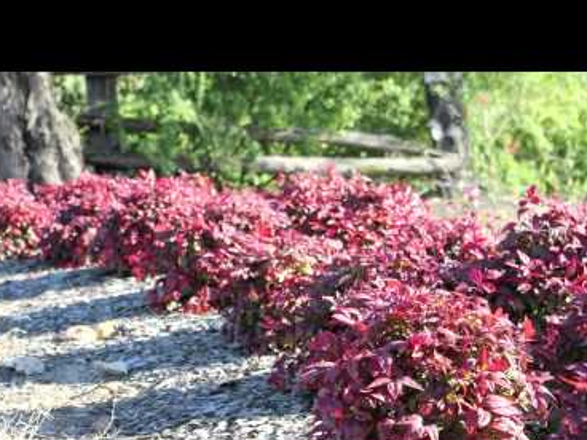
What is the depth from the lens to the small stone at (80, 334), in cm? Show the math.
Edges: (57, 334), (97, 334)
Real span across the line of sight ≈ 23.3 cm
Span in the image = 97 - 57 = 40 px
Focal length ≈ 1170 px
Distance from the camera = focal length × real span / span in the image = 1170 × 23.3 / 40 = 681.5 cm
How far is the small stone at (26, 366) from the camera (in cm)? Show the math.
Edges: (2, 366), (45, 366)
Real span across the line of sight ≈ 23.0 cm
Span in the image = 45 - 2 = 43 px
Distance from the camera = focal length × real span / span in the image = 1170 × 23.0 / 43 = 625.8 cm
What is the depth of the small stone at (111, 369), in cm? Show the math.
Edges: (94, 368), (130, 367)
Real span across the line of sight ≈ 18.3 cm
Span in the image = √((130 - 94)² + (368 - 367)²) = 36 px
Distance from the camera = focal length × real span / span in the image = 1170 × 18.3 / 36 = 594.8 cm
